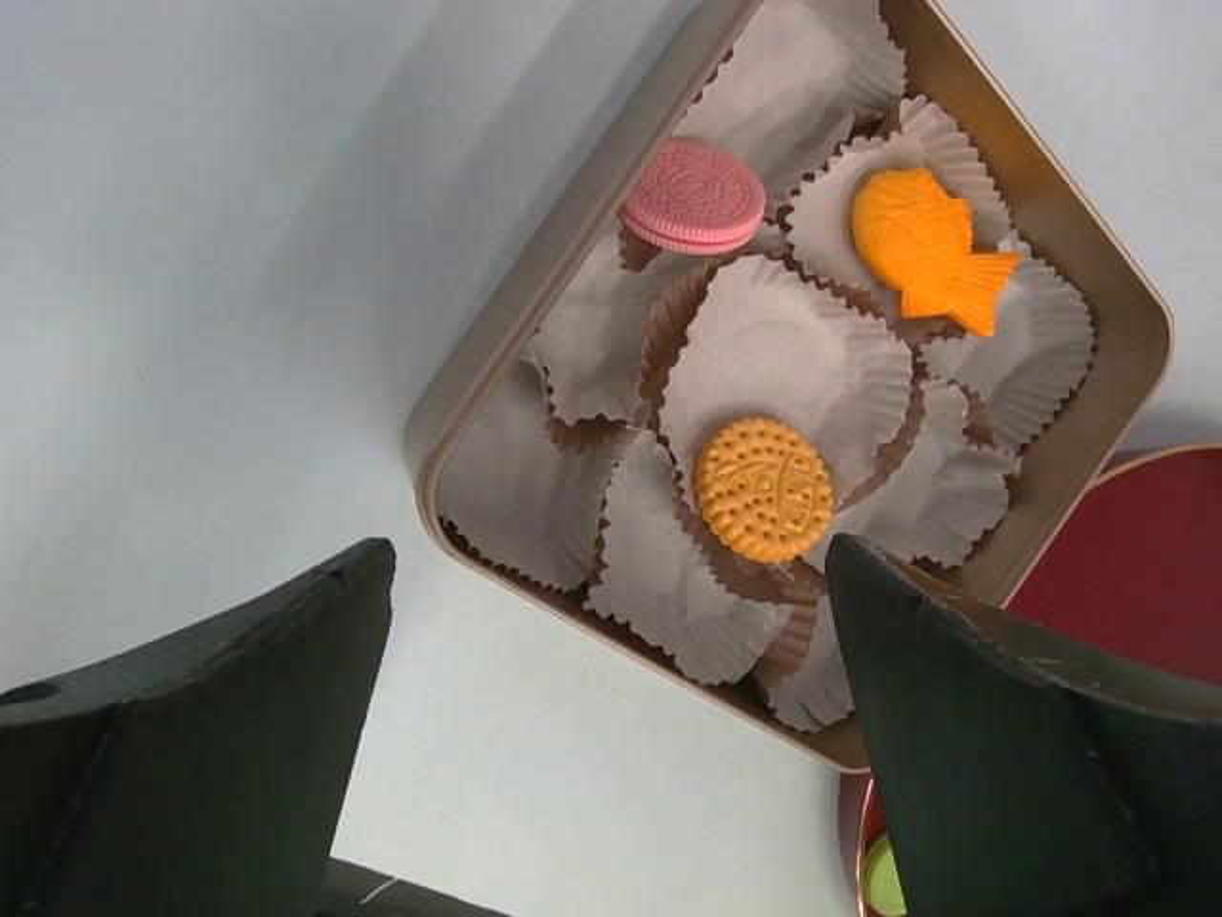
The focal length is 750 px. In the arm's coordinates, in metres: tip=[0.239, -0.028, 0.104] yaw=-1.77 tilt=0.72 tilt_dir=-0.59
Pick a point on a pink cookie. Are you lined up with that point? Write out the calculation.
Pink cookie: at (697, 201)
Spot straight below the gripper: (525, 468)
Offset right in the picture: about 0.048 m
Offset up in the picture: about 0.075 m
Picture right, in the arm's axes = (cos(yaw), sin(yaw)) = (cos(-1.77), sin(-1.77)) = (-0.198, -0.980)
Picture up, in the arm's axes = (-sin(yaw), cos(yaw)) = (0.980, -0.198)
Move = offset right * picture right + offset up * picture up = 0.048 * (-0.198, -0.980) + 0.075 * (0.980, -0.198) = (0.064, -0.062) m
New position = tip + move = (0.239, -0.028) + (0.064, -0.062) = (0.303, -0.090) m
Length of the move = sqrt(0.064^2 + (-0.062)^2) = 0.089 m
Lined up (within 0.02 m)? 0.089 >= 0.02, so no
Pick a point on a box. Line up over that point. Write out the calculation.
Box: at (1066, 234)
Spot straight below the gripper: (525, 468)
Offset right in the picture: about 0.170 m
Offset up in the picture: about 0.068 m
Picture right, in the arm's axes = (cos(yaw), sin(yaw)) = (cos(-1.77), sin(-1.77)) = (-0.198, -0.980)
Picture up, in the arm's axes = (-sin(yaw), cos(yaw)) = (0.980, -0.198)
Move = offset right * picture right + offset up * picture up = 0.170 * (-0.198, -0.980) + 0.068 * (0.980, -0.198) = (0.033, -0.180) m
New position = tip + move = (0.239, -0.028) + (0.033, -0.180) = (0.272, -0.208) m
Length of the move = sqrt(0.033^2 + (-0.180)^2) = 0.183 m
Lined up before the move (within 0.02 m)? 0.183 >= 0.02, so no
